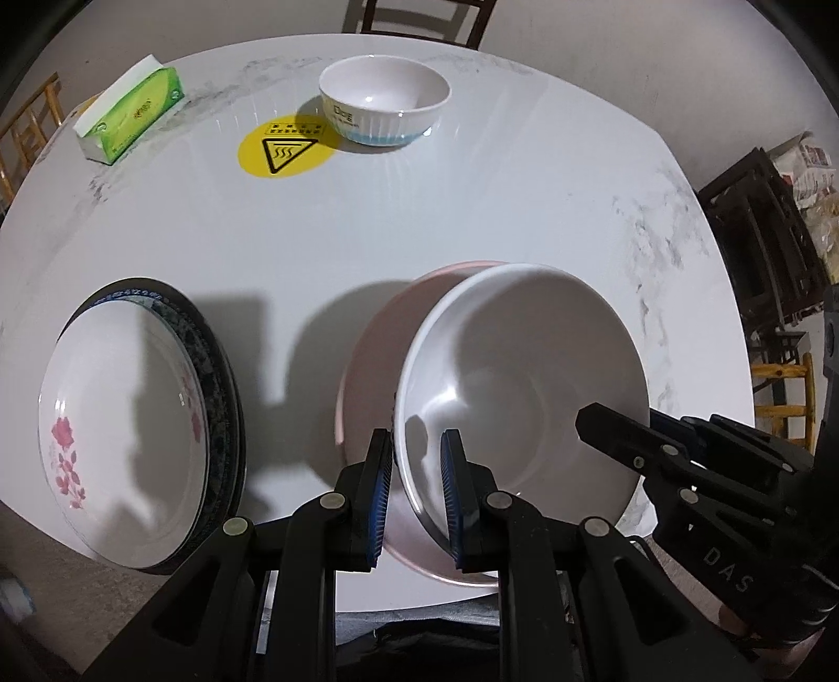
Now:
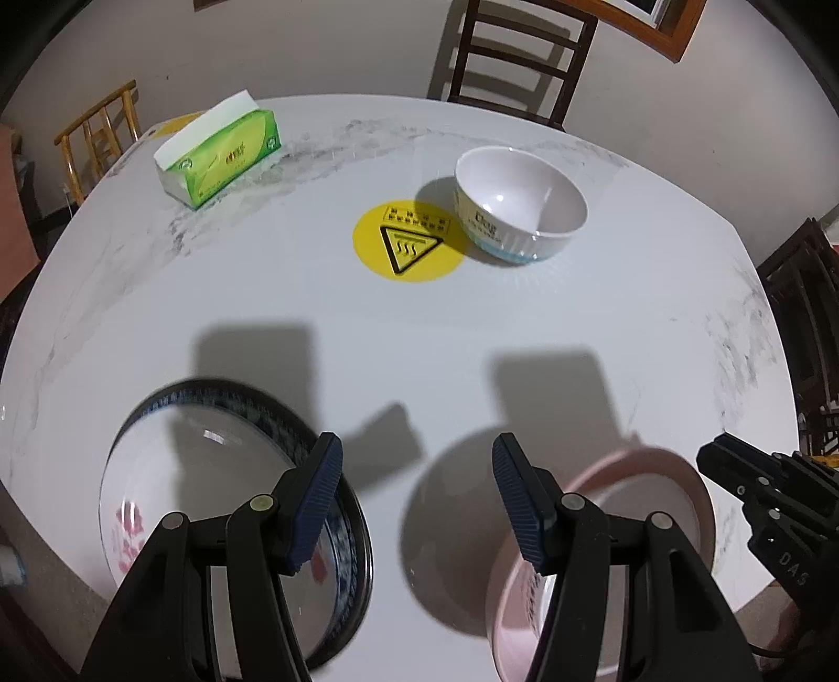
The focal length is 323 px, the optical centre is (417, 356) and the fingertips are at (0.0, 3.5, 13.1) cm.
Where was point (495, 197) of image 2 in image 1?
[365, 98]
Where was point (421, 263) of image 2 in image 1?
[295, 161]
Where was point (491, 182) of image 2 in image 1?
[361, 86]
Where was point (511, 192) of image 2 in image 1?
[381, 92]
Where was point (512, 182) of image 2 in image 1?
[382, 84]
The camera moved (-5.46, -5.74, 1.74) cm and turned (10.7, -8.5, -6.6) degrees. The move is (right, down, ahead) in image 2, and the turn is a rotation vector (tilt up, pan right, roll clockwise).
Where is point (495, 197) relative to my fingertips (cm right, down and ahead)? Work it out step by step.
In image 1: (365, 98)
Lens distortion: too large to triangulate
Depth ≈ 27.7 cm
Right of the camera ≈ 7.5 cm
Down from the camera ≈ -15.3 cm
Offset = (right, down, depth) − fingertips = (7.5, -15.3, 27.7) − (0.0, 3.5, 13.1) = (7.5, -18.8, 14.6) cm
Is that point where the fingertips would close? no
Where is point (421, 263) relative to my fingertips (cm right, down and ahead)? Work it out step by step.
In image 1: (295, 161)
Lens distortion: too large to triangulate
Depth ≈ 25.2 cm
Right of the camera ≈ 0.3 cm
Down from the camera ≈ -7.5 cm
Offset = (right, down, depth) − fingertips = (0.3, -7.5, 25.2) − (0.0, 3.5, 13.1) = (0.3, -11.0, 12.1) cm
Is that point where the fingertips would close? no
